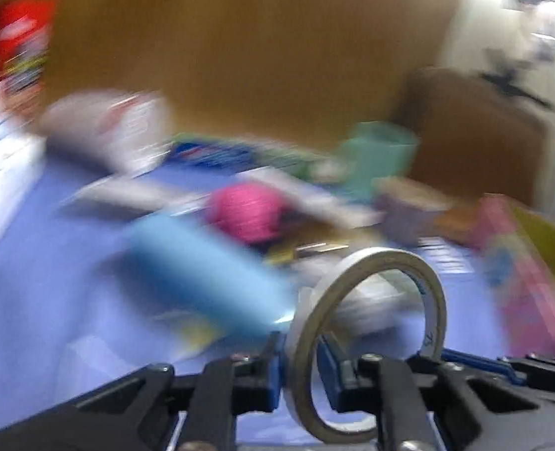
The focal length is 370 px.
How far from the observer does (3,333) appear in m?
0.167

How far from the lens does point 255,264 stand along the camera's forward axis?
0.243m

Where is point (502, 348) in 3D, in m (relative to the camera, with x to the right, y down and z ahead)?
(0.201, 0.108, 0.276)

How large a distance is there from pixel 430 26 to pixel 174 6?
0.370 metres

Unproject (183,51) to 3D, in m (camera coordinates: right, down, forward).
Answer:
(-0.132, -0.239, 0.460)

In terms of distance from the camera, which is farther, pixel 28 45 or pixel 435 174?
pixel 435 174

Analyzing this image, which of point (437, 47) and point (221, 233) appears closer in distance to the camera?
point (221, 233)

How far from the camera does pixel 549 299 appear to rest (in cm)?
24.8

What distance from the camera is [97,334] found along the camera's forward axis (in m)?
0.192

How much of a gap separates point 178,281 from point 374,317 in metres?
0.122

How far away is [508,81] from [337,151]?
348 mm

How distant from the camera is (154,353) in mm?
196

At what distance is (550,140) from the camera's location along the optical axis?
0.570m

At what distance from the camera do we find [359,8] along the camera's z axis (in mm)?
454

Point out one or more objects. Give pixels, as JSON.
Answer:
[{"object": "tape roll", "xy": [365, 340]}]

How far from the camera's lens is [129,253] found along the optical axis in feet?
0.869

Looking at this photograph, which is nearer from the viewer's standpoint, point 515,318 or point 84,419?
point 84,419

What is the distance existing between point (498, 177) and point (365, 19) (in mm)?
366
